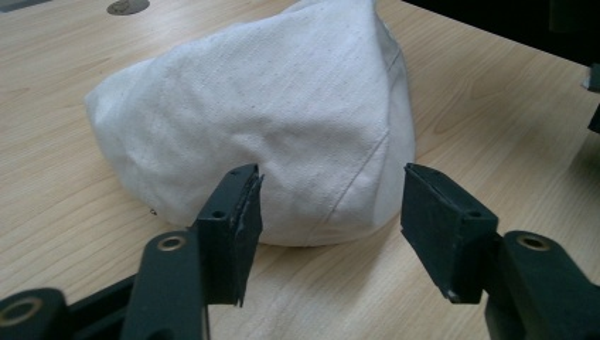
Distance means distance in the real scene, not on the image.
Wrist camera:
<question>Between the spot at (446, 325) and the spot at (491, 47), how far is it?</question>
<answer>27.7 centimetres</answer>
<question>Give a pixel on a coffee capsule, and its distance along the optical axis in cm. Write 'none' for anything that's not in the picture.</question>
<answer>none</answer>
